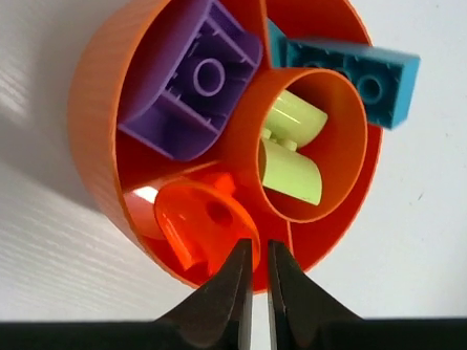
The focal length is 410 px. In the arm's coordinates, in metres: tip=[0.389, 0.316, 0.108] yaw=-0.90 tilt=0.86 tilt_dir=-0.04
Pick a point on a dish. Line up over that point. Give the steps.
Dish: pixel (103, 107)
Spot straight below the gripper: (152, 191)
Gap right in the picture ~ -0.038 m
Gap up in the picture ~ 0.049 m
Picture right, in the arm's axes = (cos(yaw), sin(yaw)) = (cos(-0.90), sin(-0.90)) = (0.622, -0.783)
Picture up, in the arm's axes = (-sin(yaw), cos(yaw)) = (0.783, 0.622)
Move = gap right * picture right + gap up * picture up = -0.038 * (0.622, -0.783) + 0.049 * (0.783, 0.622) = (0.015, 0.060) m
Target = tip + move = (0.389, 0.316) + (0.015, 0.060) = (0.404, 0.376) m
Distance to move = sqrt(0.015**2 + 0.060**2) = 0.062 m
Lined up to begin with (within 0.02 m)? 0.062 >= 0.02, so no
